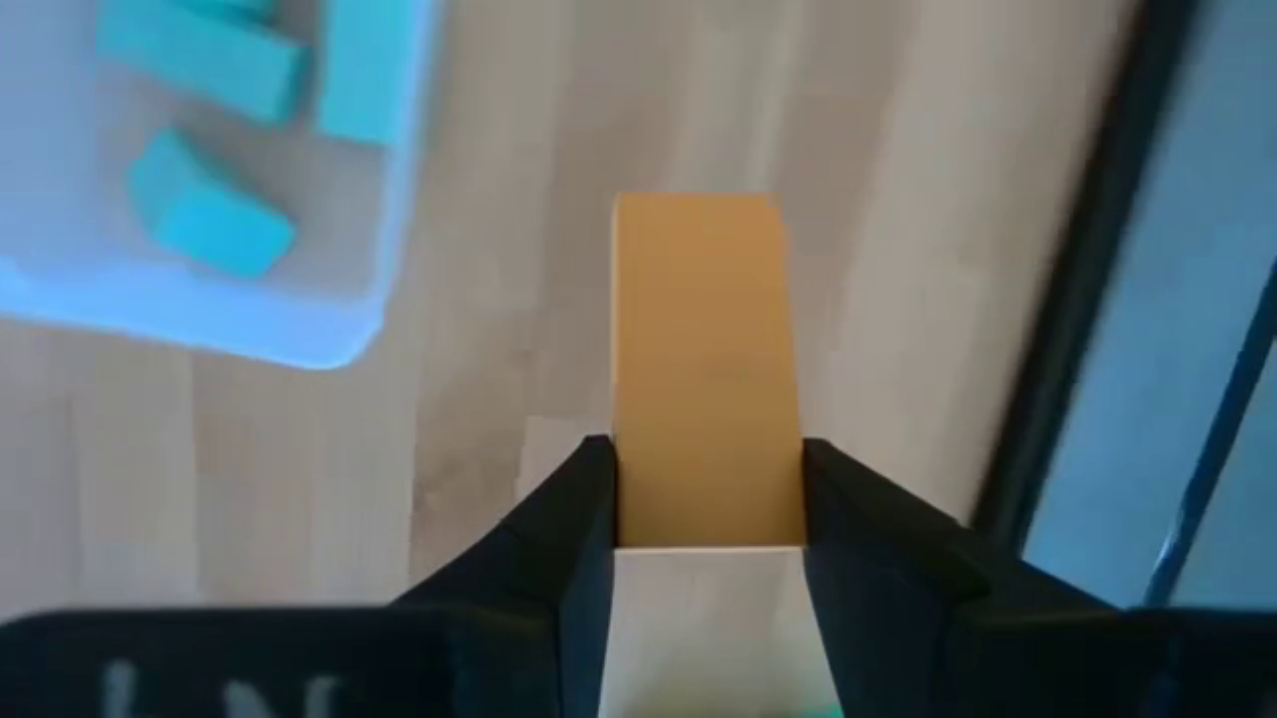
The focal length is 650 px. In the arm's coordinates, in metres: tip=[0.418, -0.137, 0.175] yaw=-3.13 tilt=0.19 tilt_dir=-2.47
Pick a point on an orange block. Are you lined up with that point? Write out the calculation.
Orange block: at (697, 359)
Going straight down, the gripper lands at: (698, 468)
Offset right in the picture ≈ -0.001 m
Offset up in the picture ≈ 0.020 m
Picture right, in the arm's axes = (cos(yaw), sin(yaw)) = (cos(-3.13), sin(-3.13)) = (-1.000, -0.012)
Picture up, in the arm's axes = (-sin(yaw), cos(yaw)) = (0.012, -1.000)
Move = offset right * picture right + offset up * picture up = -0.001 * (-1.000, -0.012) + 0.020 * (0.012, -1.000) = (0.001, -0.020) m
Target = tip + move = (0.418, -0.137) + (0.001, -0.020) = (0.419, -0.157) m
Length of the move = sqrt(0.001^2 + (-0.020)^2) = 0.02002 m
Lined up (within 0.02 m)? 0.02002 >= 0.02, so no
